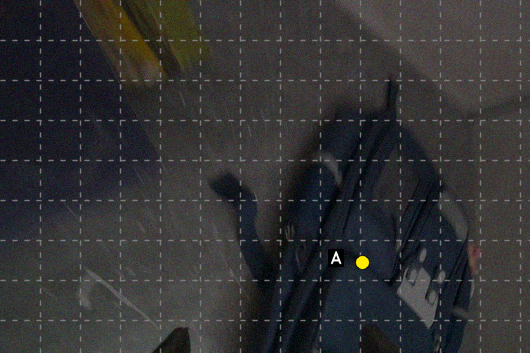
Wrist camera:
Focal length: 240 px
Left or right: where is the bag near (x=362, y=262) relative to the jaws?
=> right
